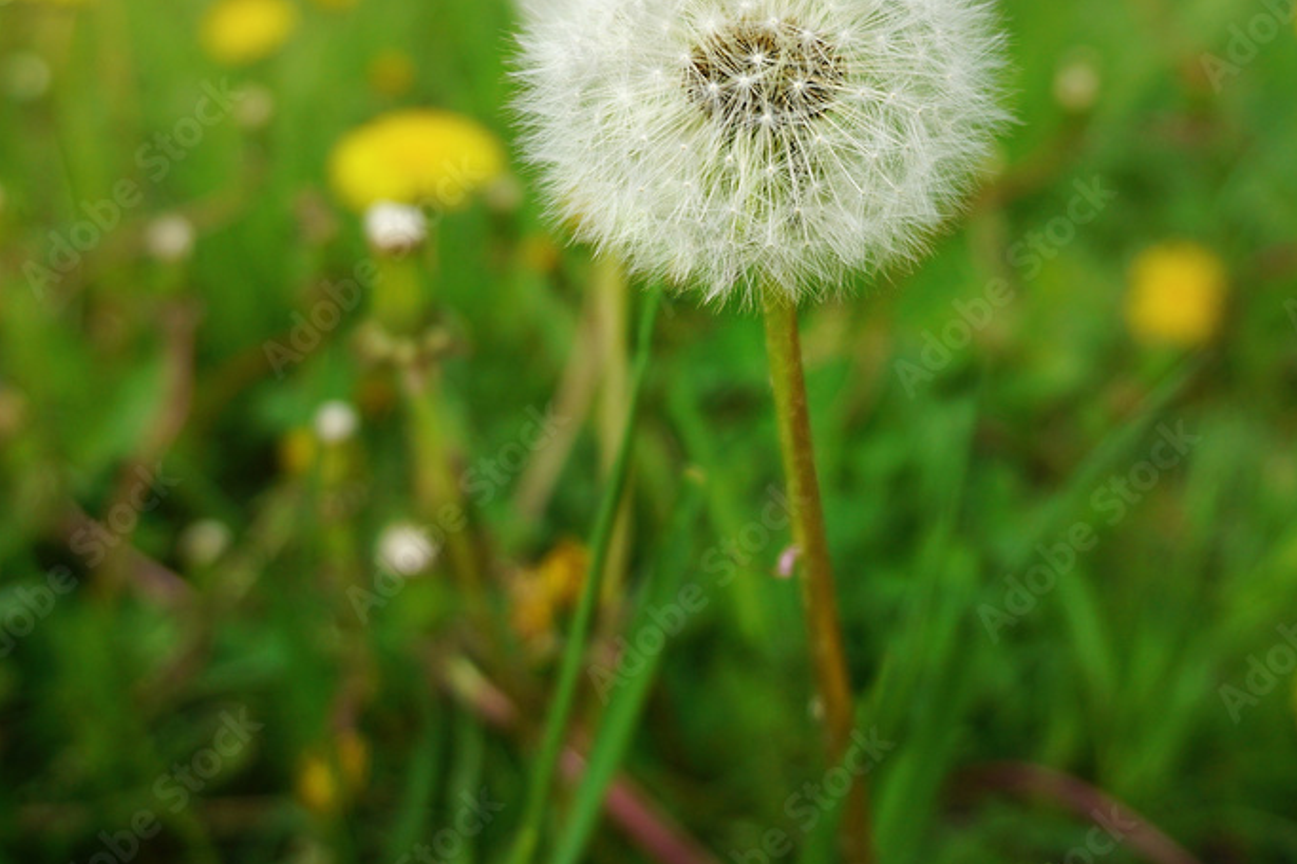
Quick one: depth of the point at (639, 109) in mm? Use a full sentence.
From where the picture was taken, the point at (639, 109) is about 178 mm away.
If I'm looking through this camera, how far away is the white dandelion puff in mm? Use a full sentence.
Along the camera's viewing axis, the white dandelion puff is 173 mm out.
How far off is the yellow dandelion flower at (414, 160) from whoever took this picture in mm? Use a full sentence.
In this image, the depth of the yellow dandelion flower at (414, 160) is roughly 298 mm.
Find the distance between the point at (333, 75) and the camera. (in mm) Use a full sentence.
From the lens, the point at (333, 75) is about 367 mm away.
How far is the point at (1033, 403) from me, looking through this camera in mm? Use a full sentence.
The camera's distance to the point at (1033, 403) comes out to 299 mm.
